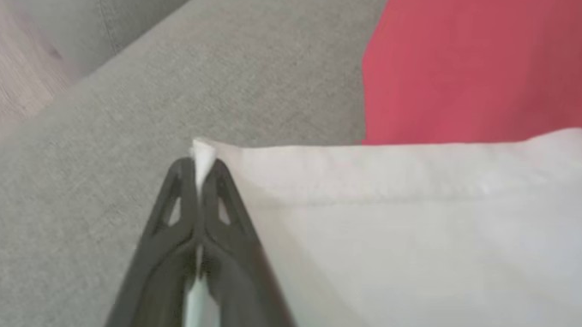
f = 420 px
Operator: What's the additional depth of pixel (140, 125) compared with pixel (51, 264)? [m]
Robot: 0.035
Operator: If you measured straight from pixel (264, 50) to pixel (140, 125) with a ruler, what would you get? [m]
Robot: 0.074
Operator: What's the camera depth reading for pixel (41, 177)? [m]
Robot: 0.192
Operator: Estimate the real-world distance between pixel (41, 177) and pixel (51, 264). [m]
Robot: 0.051
